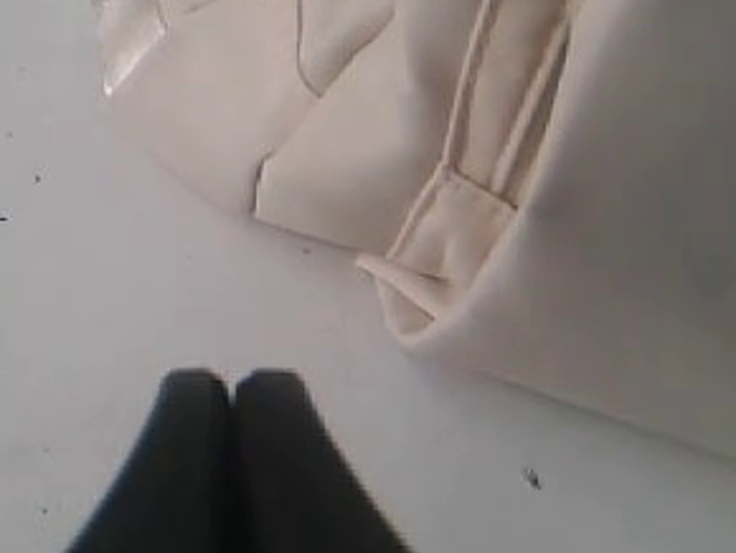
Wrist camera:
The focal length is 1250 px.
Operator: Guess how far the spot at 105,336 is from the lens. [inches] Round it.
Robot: ~11 in
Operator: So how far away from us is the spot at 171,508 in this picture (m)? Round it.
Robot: ~0.09 m
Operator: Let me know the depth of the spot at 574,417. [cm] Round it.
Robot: ~29 cm
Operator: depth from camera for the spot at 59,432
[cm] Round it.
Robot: ~27 cm
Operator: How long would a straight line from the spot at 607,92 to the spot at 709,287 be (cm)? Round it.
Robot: ~4 cm
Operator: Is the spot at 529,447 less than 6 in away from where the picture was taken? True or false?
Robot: false
